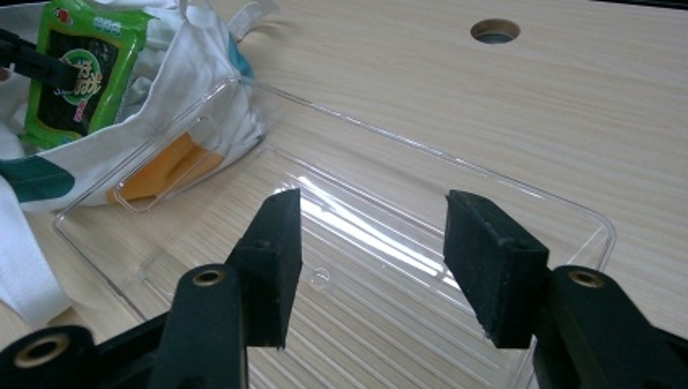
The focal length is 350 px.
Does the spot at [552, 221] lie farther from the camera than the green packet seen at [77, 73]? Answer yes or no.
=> No
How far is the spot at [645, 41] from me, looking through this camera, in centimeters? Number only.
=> 32.6
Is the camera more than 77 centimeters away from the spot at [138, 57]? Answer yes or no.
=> No
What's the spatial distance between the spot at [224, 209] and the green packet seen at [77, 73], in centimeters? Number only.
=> 19.4
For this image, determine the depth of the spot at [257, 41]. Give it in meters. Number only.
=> 0.440
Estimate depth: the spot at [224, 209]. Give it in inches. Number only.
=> 11.5
